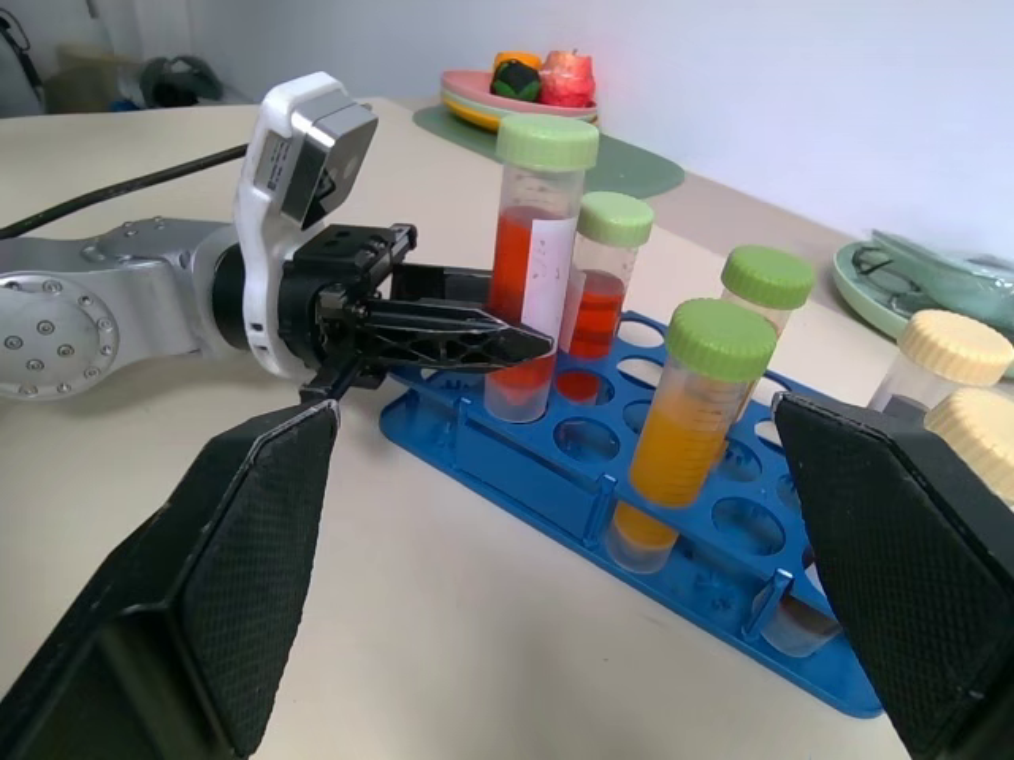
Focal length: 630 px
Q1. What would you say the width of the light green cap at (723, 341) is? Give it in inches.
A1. 1.3 in.

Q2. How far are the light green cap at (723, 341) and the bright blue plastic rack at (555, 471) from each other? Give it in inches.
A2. 3.9 in.

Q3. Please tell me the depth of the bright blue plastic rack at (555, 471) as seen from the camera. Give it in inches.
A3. 10.5 in.

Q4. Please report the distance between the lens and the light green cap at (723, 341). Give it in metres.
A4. 0.196 m.

